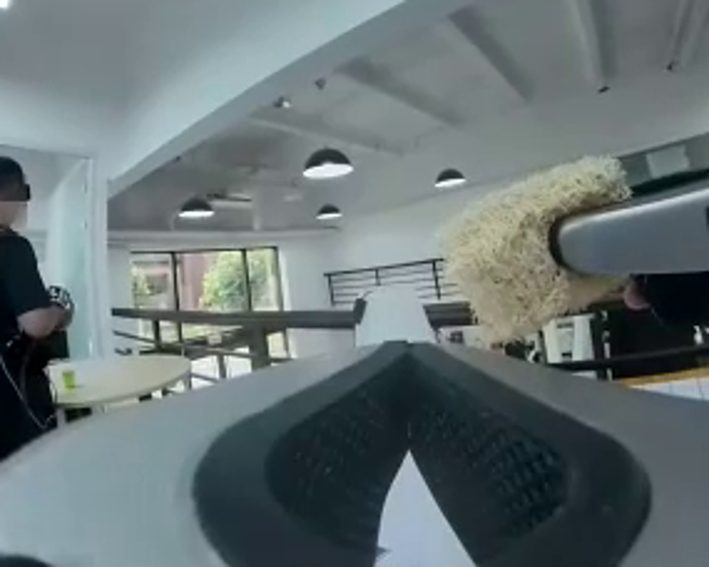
Operator: Of the two, the point at [165, 157] and the point at [705, 105], which one is farther back?
Robot: The point at [705, 105]
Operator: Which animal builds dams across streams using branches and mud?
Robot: The beaver
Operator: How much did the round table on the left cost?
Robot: Can't tell from the photo.
Operator: Ranking the point at [411, 190] and the point at [180, 232] by distance from the camera, which comes out farther?
Robot: The point at [411, 190]
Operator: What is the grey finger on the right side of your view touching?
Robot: It is touching a shaggy, fibrous beige object.
Operator: How far back from the lens is the scrubber at [533, 252]? Report lengths in metres.
Robot: ~0.16 m
Operator: At what distance from the camera does the point at [157, 336] appear? Report lengths in metres.
Robot: ~2.91 m
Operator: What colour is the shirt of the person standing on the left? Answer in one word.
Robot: Black
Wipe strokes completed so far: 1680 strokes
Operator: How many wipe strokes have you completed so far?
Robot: I have completed 1680 wipe strokes so far.
